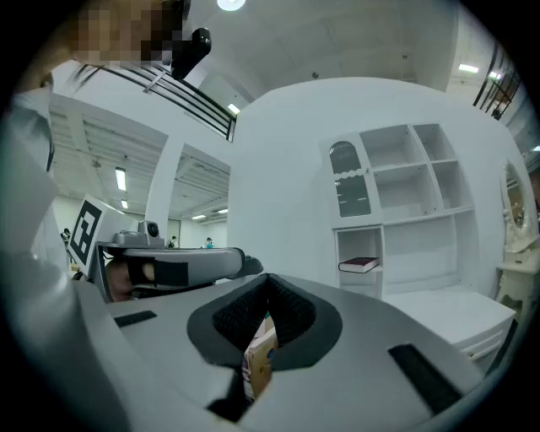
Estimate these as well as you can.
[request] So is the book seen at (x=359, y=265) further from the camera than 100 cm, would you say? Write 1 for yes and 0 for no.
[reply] 0
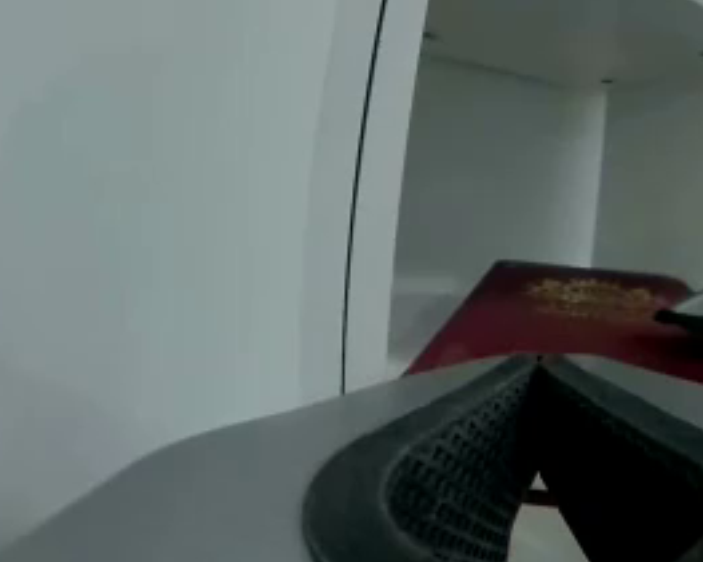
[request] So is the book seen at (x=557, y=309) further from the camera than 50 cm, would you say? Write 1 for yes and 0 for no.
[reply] 0
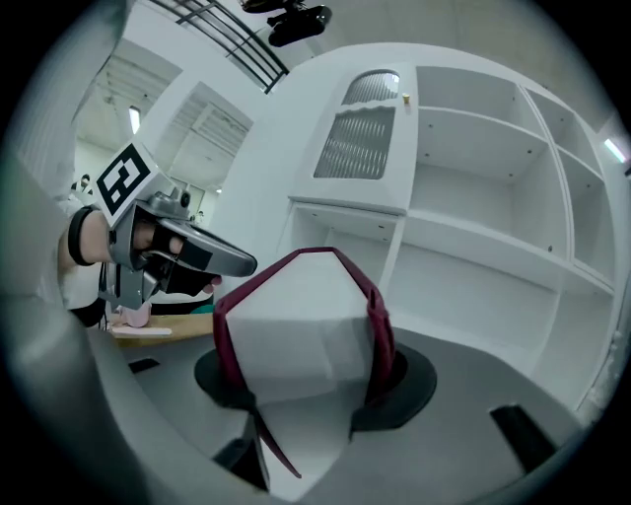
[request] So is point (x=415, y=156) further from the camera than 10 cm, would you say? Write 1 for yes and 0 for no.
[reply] 1
